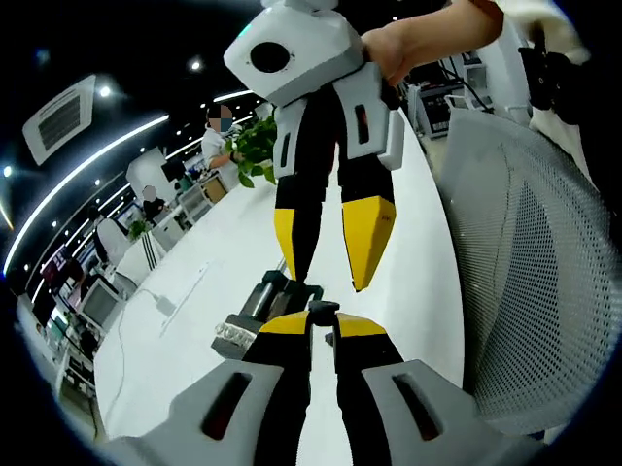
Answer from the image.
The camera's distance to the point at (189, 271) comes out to 55.4 cm.
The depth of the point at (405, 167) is 48.8 cm.
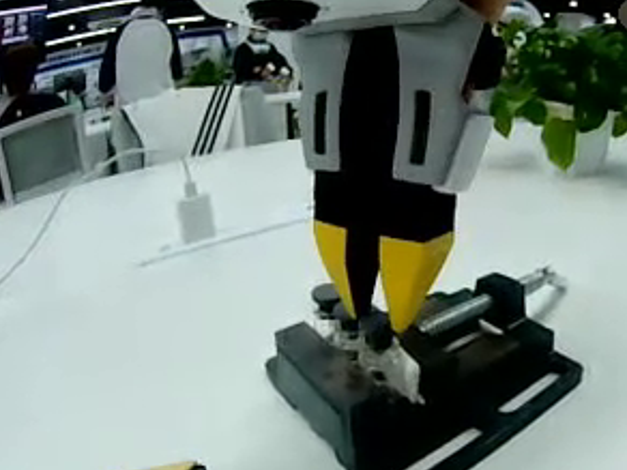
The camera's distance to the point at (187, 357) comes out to 30.4 cm.
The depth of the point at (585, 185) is 63.0 cm.
